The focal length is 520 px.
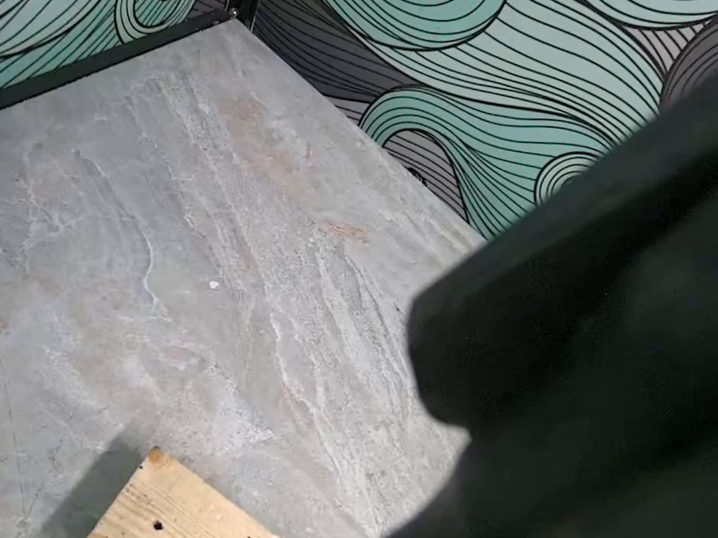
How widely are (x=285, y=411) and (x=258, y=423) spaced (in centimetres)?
2.5

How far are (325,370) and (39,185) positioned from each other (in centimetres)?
29.6

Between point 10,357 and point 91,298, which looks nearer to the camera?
point 10,357

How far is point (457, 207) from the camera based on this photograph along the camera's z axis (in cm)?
73.9

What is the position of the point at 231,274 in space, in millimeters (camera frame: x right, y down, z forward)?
(-121, 6, 470)

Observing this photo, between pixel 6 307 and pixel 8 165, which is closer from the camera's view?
pixel 6 307

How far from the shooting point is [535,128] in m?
0.654

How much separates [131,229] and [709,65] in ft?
1.867

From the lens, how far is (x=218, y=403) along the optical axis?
399mm

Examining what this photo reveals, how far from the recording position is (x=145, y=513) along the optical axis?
0.300m

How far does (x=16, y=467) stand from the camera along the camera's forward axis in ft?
1.030

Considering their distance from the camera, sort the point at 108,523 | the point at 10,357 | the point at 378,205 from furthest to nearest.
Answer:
the point at 378,205
the point at 10,357
the point at 108,523

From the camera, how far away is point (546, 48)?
0.609m

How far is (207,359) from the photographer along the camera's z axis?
415mm

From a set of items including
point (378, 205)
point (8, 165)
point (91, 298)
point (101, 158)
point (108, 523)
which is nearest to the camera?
point (108, 523)

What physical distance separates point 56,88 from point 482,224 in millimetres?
540

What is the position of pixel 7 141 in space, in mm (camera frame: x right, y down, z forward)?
(-320, -108, 439)

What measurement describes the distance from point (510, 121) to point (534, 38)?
0.088 metres

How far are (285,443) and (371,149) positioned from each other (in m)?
0.376

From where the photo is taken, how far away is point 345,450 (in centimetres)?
42.8

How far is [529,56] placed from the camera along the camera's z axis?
2.039ft

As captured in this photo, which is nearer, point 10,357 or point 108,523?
point 108,523

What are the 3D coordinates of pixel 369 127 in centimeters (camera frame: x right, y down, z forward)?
(0.9, -18.3, 74.6)
